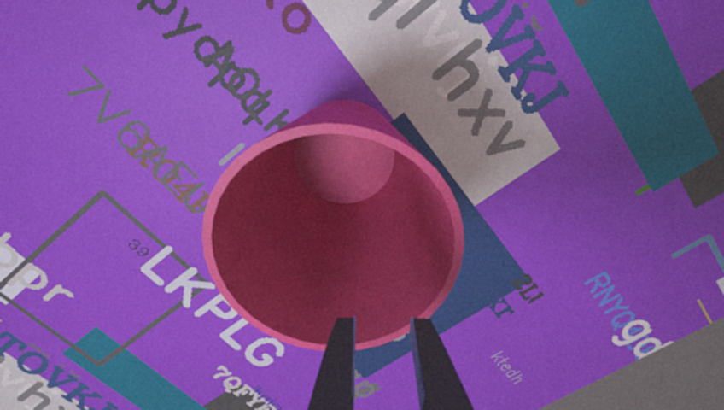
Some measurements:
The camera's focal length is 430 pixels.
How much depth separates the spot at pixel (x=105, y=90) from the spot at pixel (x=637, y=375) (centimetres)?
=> about 128 centimetres
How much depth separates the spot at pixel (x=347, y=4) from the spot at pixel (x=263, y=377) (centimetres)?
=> about 10 centimetres
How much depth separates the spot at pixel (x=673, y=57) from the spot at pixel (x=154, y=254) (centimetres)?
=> about 5 centimetres
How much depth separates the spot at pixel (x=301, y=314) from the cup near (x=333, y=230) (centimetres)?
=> about 5 centimetres
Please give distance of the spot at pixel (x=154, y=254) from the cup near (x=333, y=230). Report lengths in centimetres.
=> about 12 centimetres
